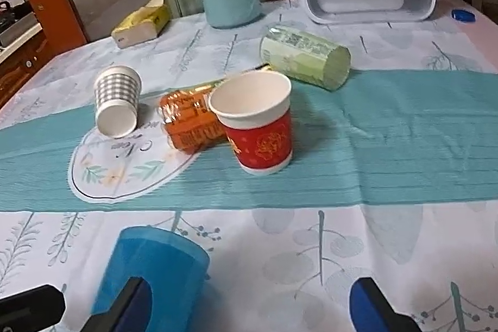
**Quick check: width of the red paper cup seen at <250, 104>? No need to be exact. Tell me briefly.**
Probably around 58 mm.

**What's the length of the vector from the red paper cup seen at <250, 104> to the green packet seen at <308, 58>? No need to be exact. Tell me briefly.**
Estimated: 129 mm.

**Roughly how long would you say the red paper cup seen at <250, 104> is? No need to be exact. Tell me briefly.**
Probably 94 mm.

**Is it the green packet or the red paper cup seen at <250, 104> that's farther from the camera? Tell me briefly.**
The green packet, it's more distant.

